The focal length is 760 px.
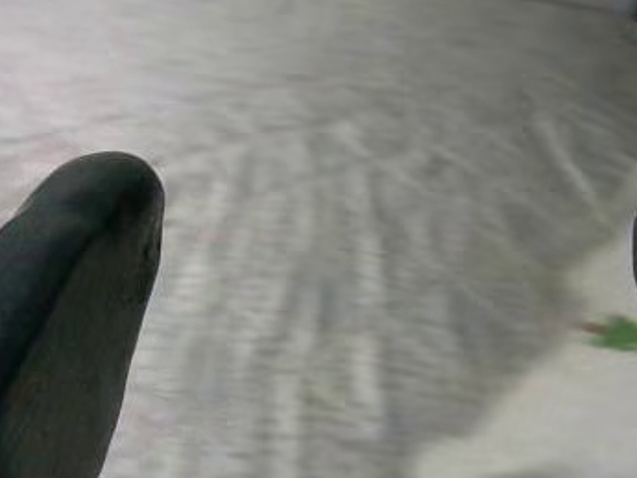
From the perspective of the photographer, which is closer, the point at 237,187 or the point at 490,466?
the point at 490,466

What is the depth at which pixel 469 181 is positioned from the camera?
2.688 feet

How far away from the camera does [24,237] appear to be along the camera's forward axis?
0.251 ft

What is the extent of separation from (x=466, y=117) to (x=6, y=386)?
0.921 meters

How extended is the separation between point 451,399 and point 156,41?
2.039 ft

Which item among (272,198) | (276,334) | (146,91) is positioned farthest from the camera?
(146,91)

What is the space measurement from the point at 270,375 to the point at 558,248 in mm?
347

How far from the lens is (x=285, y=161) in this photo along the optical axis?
0.790 m

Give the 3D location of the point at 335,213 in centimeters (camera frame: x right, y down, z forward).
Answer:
(1.7, -2.5, 73.3)

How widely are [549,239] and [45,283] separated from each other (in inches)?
29.18

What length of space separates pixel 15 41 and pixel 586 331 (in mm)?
743

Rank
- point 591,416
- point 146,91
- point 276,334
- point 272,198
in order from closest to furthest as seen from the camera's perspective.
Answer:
point 591,416
point 276,334
point 272,198
point 146,91

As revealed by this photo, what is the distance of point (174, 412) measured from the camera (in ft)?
1.713

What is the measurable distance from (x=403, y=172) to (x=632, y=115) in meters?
0.430

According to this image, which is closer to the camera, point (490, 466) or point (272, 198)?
point (490, 466)

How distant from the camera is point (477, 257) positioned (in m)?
0.716

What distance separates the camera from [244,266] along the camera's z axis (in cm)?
65.0

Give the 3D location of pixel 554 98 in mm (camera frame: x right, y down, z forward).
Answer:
(334, -197, 1030)

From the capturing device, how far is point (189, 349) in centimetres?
56.8

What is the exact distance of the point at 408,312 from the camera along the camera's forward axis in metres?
0.638

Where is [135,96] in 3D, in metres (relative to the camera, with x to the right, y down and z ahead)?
(-0.205, -0.160, 0.843)

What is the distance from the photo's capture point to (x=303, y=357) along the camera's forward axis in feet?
1.902

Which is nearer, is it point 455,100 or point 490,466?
point 490,466
